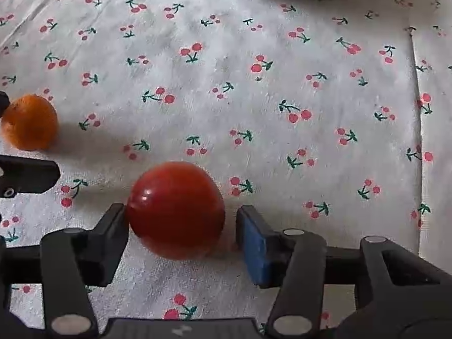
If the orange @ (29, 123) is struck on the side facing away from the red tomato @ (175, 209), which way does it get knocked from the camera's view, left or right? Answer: right
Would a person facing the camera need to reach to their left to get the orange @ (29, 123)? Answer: no
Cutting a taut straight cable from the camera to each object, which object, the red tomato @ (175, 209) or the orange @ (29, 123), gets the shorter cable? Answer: the red tomato
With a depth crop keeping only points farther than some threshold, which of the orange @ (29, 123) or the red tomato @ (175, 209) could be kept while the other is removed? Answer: the orange
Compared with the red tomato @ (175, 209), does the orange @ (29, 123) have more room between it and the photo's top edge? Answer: no
